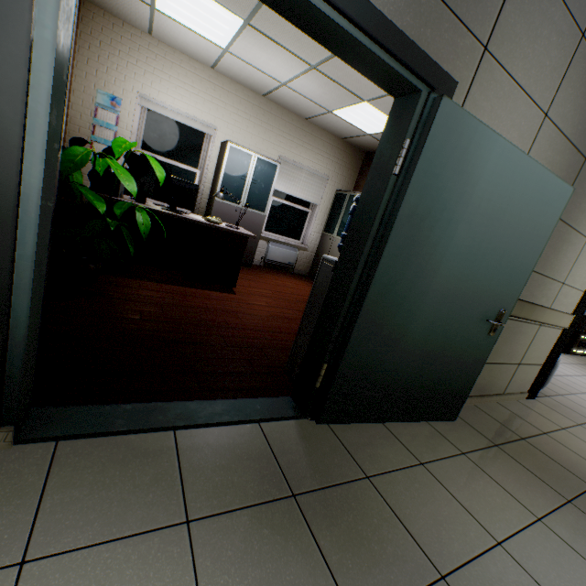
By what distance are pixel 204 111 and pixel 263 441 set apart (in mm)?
5778

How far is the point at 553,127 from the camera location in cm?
211

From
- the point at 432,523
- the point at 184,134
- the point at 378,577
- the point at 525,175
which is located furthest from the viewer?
the point at 184,134

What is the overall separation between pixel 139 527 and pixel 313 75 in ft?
17.2

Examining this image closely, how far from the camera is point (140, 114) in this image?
5.02 meters

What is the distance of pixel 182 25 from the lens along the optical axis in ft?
13.4

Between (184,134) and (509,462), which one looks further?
(184,134)

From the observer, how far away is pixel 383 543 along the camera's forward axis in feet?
4.38

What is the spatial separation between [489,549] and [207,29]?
5.89 meters

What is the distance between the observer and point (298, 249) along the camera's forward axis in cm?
727

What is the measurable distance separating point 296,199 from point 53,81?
630cm

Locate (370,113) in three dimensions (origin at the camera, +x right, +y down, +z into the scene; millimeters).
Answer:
(1302, -3027, 4930)

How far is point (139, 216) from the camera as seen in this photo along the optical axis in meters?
2.87

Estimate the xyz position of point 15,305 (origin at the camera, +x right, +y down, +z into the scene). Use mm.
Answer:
(-1027, 46, 1083)

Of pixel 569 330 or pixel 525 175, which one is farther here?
pixel 569 330

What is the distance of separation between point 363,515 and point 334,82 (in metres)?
5.09

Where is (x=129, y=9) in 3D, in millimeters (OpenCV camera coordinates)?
(-2294, -3978, 4113)

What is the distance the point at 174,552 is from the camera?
106 centimetres

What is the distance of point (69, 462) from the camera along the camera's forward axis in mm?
1248

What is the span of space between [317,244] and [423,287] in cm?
572

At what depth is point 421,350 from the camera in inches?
82.0

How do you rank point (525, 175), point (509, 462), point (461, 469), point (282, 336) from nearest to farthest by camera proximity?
point (525, 175) → point (461, 469) → point (509, 462) → point (282, 336)

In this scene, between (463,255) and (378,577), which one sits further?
(463,255)
